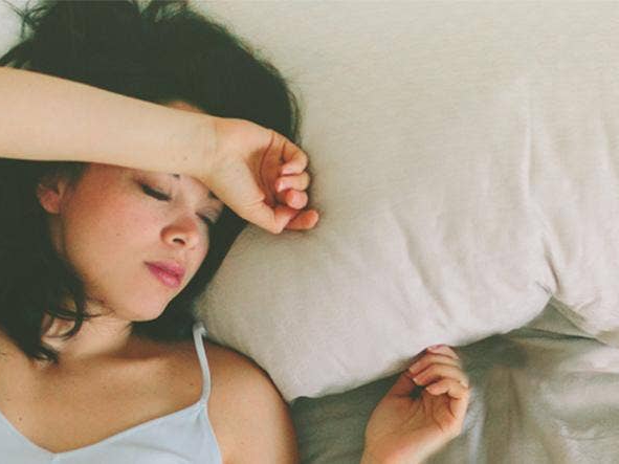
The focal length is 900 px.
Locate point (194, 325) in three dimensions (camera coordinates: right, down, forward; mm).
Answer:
(-132, 107, 1041)

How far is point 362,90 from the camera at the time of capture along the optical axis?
84 cm

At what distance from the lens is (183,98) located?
946 millimetres

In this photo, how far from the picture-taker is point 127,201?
0.88 meters

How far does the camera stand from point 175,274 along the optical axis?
0.91 m

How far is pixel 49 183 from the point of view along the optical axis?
97cm

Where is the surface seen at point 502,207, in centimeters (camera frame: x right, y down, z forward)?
(17, -2, 80)

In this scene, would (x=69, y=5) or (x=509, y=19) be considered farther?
(x=69, y=5)

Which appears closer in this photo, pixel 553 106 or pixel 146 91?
pixel 553 106

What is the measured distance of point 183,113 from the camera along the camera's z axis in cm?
87

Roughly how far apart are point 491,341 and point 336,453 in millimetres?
228

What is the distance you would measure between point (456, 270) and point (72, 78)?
449 mm

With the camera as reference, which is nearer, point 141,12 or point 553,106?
point 553,106

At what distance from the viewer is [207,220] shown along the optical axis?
0.94 m

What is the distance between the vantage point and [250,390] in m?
0.98

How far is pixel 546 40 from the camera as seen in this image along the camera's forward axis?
789 mm

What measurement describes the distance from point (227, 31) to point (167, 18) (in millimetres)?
74

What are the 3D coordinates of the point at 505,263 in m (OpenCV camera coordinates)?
(0.18, 0.03, 0.83)

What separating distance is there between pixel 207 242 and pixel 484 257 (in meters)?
0.30

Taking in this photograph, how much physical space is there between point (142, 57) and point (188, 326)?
1.02 feet

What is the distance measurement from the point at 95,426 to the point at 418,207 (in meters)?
0.41
